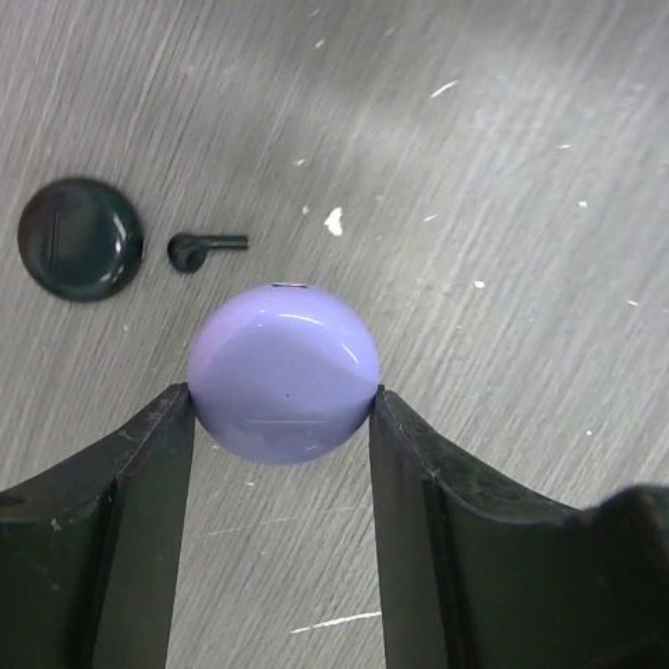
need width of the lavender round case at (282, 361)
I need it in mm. 47 mm
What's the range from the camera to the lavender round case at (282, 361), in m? 0.129 m
